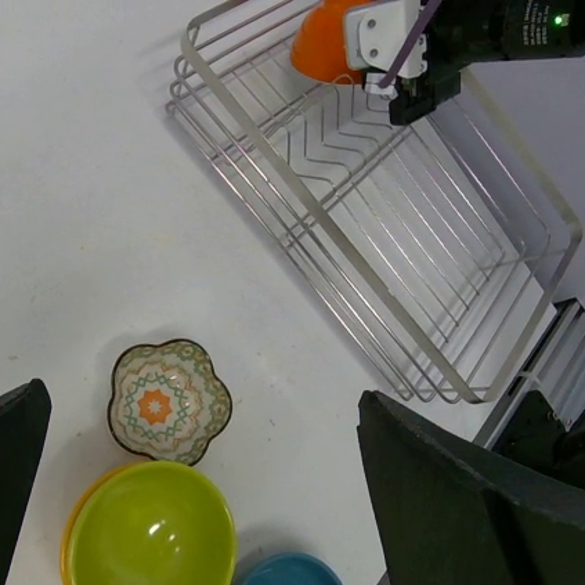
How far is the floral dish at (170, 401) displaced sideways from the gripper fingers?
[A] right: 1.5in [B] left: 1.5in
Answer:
[B] left: 1.5in
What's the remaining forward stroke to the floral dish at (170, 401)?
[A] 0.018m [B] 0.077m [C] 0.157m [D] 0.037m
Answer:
[C] 0.157m
